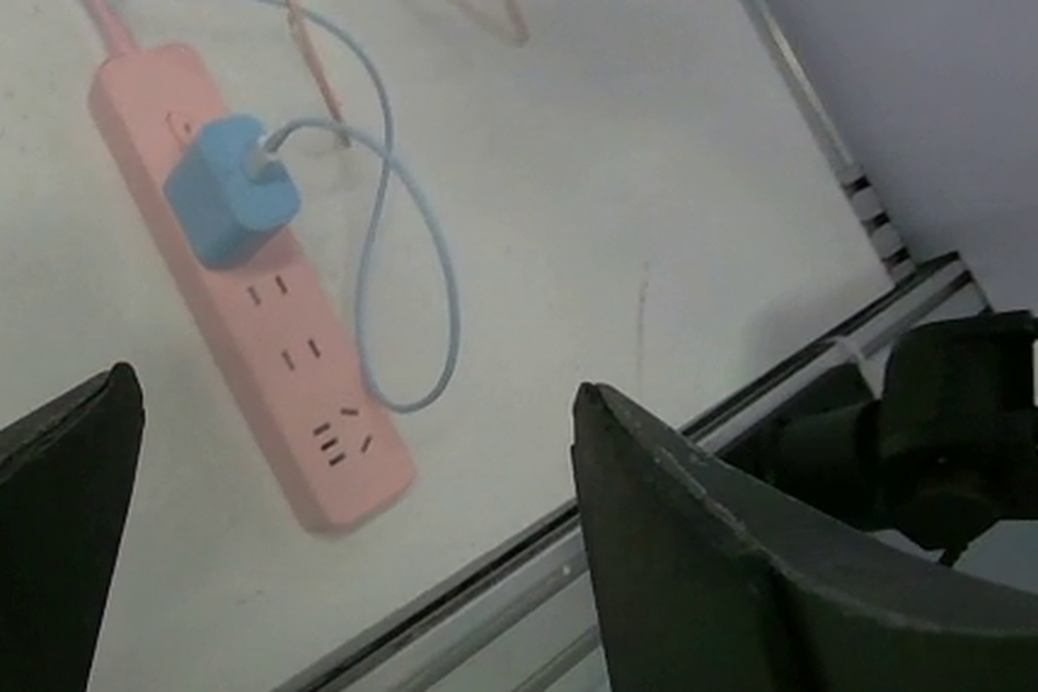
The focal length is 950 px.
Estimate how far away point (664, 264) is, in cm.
52.5
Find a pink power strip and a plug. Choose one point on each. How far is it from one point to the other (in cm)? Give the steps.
Pink power strip: at (339, 460), depth ≈ 35.7 cm
Plug: at (233, 194), depth ≈ 32.4 cm
Offset in the image plane ≈ 10.3 cm
Depth offset = 35.7 - 32.4 = 3.3 cm
Total distance = √(offset in the image plane² + depth offset²) = √(10.3² + 3.3²) = 10.8 cm
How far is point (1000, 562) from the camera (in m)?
0.605
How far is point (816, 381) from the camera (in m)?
0.547
